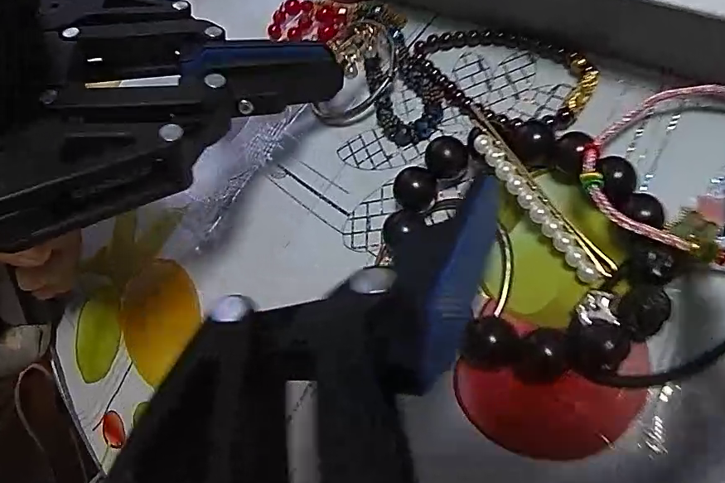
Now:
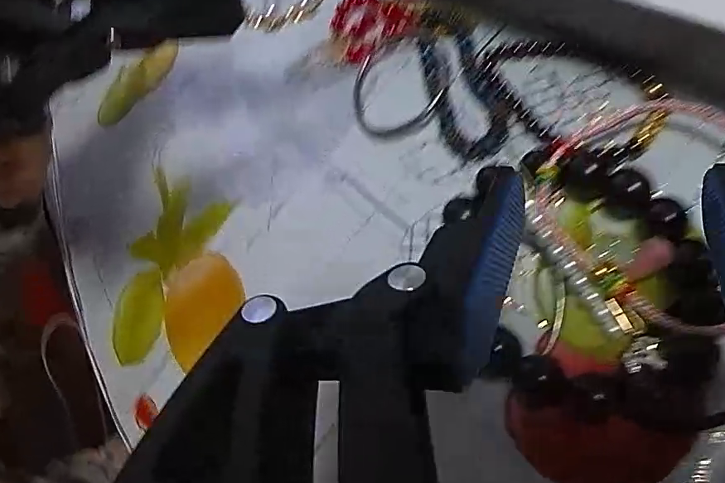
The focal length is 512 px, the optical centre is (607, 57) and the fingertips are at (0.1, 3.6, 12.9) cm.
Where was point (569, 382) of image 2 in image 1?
[521, 340]
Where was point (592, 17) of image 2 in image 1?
[517, 3]
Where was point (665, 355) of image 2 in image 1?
[616, 311]
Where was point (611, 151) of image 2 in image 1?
[544, 120]
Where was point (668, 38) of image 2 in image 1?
[591, 15]
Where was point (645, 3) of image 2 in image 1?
out of view
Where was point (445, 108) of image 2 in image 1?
[380, 99]
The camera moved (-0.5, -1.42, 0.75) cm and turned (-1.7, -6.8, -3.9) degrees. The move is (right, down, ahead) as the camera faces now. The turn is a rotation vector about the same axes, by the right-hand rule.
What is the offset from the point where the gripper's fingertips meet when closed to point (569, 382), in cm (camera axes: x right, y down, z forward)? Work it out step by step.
Same point in image 1: (521, 340)
Lens distortion: too large to triangulate
Depth by eye: about 11.1 cm
Right of the camera: about -1.0 cm
Down from the camera: about 8.3 cm
From the fingertips = (right, down, depth) - fingertips = (-1.0, 8.3, 11.1) - (0.1, 3.6, 12.9) = (-1.1, 4.7, -1.8) cm
Between the fingers? no
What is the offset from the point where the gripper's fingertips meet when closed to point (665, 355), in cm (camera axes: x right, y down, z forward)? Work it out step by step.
Same point in image 1: (616, 311)
Lens distortion: too large to triangulate
Depth by eye: about 11.7 cm
Right of the camera: about 1.5 cm
Down from the camera: about 7.8 cm
From the fingertips = (right, down, depth) - fingertips = (1.5, 7.8, 11.7) - (0.1, 3.6, 12.9) = (1.4, 4.2, -1.2) cm
Between the fingers? no
